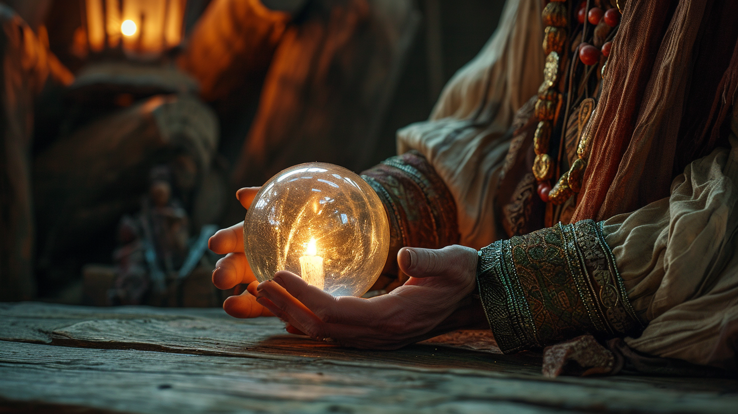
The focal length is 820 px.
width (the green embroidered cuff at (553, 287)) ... 118 mm
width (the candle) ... 19 mm
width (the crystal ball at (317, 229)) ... 121 mm
